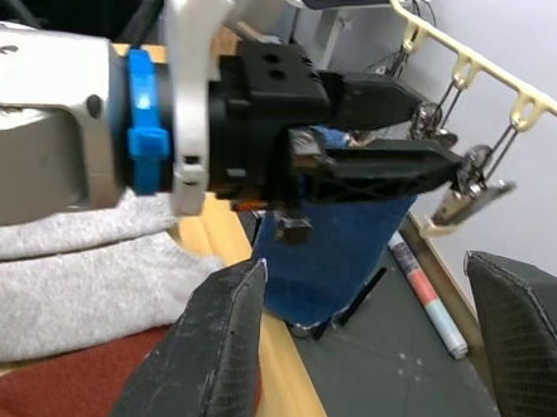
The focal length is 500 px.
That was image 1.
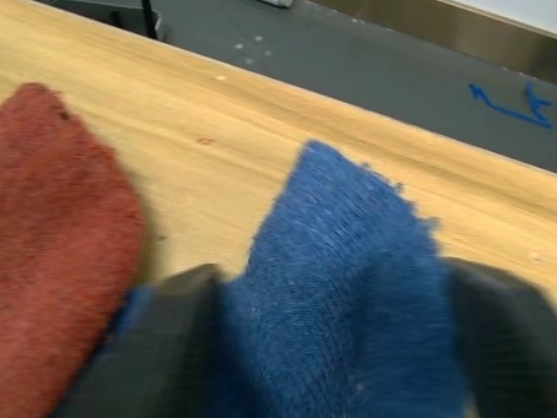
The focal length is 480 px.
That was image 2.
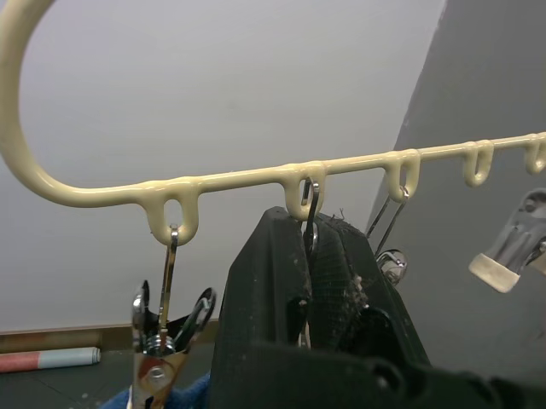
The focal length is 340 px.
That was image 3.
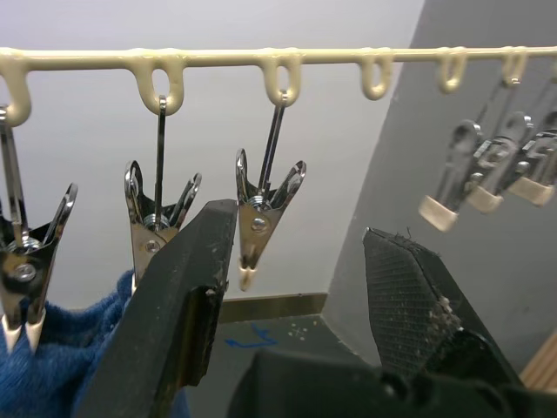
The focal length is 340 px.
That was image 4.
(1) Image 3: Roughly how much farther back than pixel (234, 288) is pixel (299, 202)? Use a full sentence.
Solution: Pixel (299, 202) is more remote from the camera than pixel (234, 288) by 1.1 in.
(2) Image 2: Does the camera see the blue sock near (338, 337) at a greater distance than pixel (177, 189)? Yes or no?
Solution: No
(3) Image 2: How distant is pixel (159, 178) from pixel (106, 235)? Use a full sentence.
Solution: Measured point to point, pixel (106, 235) and pixel (159, 178) are 1.2 in apart.
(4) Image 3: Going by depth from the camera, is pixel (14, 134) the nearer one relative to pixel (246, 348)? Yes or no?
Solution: No
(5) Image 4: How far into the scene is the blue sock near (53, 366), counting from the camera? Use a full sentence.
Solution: From the lens, the blue sock near (53, 366) is about 4.9 in away.
